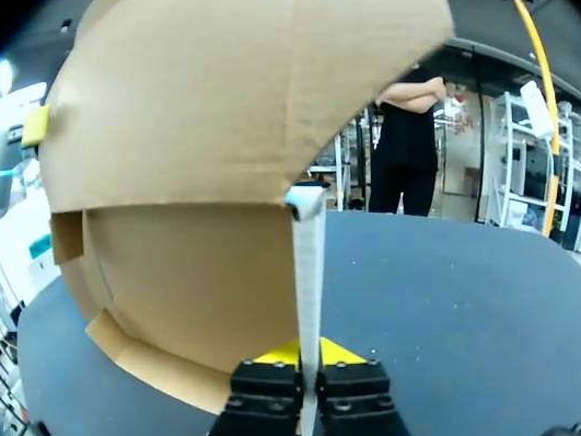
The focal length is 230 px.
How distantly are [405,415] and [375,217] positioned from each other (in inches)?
17.31

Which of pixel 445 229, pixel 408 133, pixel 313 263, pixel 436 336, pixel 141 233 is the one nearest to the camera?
pixel 313 263

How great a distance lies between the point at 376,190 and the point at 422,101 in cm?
59.8

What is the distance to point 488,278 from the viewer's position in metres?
0.218

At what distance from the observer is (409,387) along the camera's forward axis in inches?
4.55

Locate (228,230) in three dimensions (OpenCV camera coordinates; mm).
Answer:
(-28, 5, 101)

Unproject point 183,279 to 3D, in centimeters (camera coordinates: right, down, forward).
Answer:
(-6.2, 3.3, 11.7)

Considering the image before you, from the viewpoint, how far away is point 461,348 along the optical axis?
0.134m

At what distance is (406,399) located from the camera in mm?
106

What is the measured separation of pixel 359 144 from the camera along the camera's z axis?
2.535 metres

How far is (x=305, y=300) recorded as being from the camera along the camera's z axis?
0.067 meters

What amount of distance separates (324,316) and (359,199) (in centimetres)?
269.6

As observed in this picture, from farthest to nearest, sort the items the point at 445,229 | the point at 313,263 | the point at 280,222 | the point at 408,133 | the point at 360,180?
1. the point at 360,180
2. the point at 408,133
3. the point at 445,229
4. the point at 280,222
5. the point at 313,263

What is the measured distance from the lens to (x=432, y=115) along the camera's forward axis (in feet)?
3.354

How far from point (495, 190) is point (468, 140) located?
31.26 inches

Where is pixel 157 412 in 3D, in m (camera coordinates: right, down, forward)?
(-0.108, 0.141, 0.104)

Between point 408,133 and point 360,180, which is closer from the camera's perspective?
point 408,133

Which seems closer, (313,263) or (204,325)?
(313,263)

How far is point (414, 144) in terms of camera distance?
1.071 meters

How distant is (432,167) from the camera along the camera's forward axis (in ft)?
3.603

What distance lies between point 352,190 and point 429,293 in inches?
108.78

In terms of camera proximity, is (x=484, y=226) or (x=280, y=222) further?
(x=484, y=226)

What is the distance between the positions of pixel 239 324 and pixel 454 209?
12.109 ft
